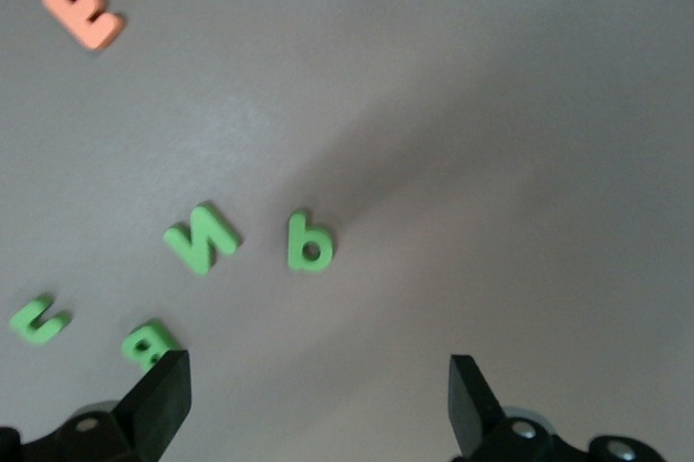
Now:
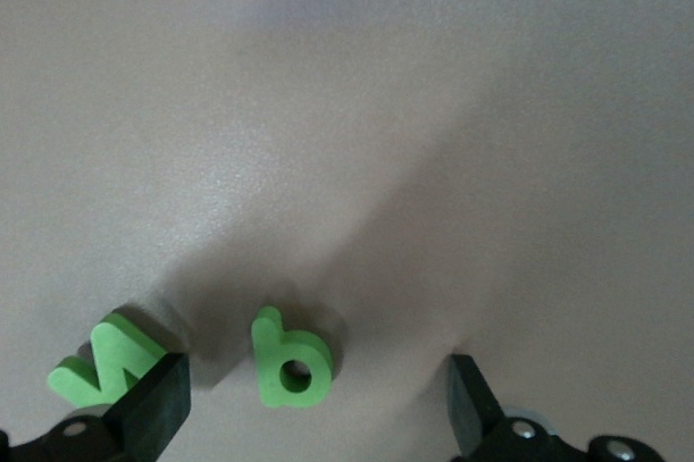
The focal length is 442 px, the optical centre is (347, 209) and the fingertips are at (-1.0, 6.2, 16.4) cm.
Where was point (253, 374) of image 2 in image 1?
[284, 249]
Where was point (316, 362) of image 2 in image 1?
[324, 243]
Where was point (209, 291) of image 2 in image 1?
[263, 198]
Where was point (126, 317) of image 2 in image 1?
[209, 206]
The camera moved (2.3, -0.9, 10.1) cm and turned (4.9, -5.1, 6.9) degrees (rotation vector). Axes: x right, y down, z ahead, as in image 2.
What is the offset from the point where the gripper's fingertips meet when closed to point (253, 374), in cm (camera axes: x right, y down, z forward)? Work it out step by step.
Same point in image 1: (284, 249)
Lens distortion: small
With the camera's turn undone = (284, 249) rotated by (-4.9, 5.1, -6.9) degrees = (331, 292)
Parallax in y = 292 - 374 = -82 px
Pixels from centre = 292 - 209 = 83 px
Depth = (focal length * move down - pixels from centre * move ahead) / parallax = (442 * (-0.9) - 83 * 10.1) / (-82) = (-397.8 - 838.3) / (-82) = -1236.1 / (-82) = 15.1 cm
Right of the camera = (x - centre x) * depth / focal length = (253 - 347) * 15.1 / 442 = -3.2 cm
Down from the camera = (y - centre y) * depth / focal length = (374 - 209) * 15.1 / 442 = 5.6 cm
Offset = (right, down, depth) - fingertips = (-3.2, 5.6, 15.1) - (-1.0, 6.2, 16.4) = (-2.2, -0.6, -1.3) cm
Between the fingers? maybe
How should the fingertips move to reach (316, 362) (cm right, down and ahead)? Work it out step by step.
Same point in image 1: (324, 243)
Lens distortion: small
With the camera's turn undone = (324, 243) rotated by (-4.9, 5.1, -6.9) degrees = (370, 281)
Parallax in y = 281 - 362 = -81 px
Pixels from centre = 281 - 209 = 72 px
Depth = (focal length * move down - pixels from centre * move ahead) / parallax = (442 * (-0.9) - 72 * 10.1) / (-81) = (-397.8 - 727.2) / (-81) = -1125 / (-81) = 13.9 cm
Right of the camera = (x - centre x) * depth / focal length = (316 - 347) * 13.9 / 442 = -1.0 cm
Down from the camera = (y - centre y) * depth / focal length = (362 - 209) * 13.9 / 442 = 4.8 cm
Offset = (right, down, depth) - fingertips = (-1.0, 4.8, 13.9) - (-1.0, 6.2, 16.4) = (0.0, -1.4, -2.5) cm
Between the fingers? maybe
